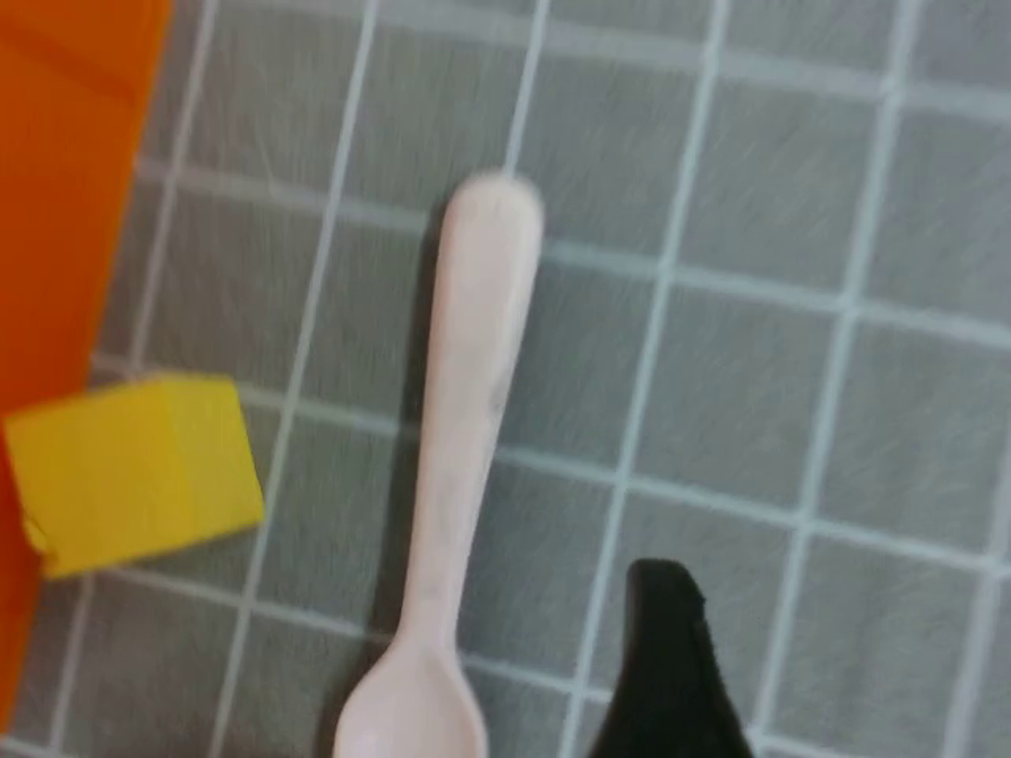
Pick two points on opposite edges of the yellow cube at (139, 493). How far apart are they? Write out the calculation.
Real size: about 3.4 cm
Endpoints: (113, 386), (154, 554)
Size in the image = sqrt((154 - 113)^2 + (554 - 386)^2) = 173 px
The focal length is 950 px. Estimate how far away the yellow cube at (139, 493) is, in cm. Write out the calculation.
Depth = focal length * real size / size in the image = 950 * 3.4 / 173 = 18.7 cm
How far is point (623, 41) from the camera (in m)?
0.211
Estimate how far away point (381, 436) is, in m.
0.218
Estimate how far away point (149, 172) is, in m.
0.226
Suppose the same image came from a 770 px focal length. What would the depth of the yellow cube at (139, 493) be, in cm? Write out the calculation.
Depth = focal length * real size / size in the image = 770 * 3.4 / 173 = 15.1 cm
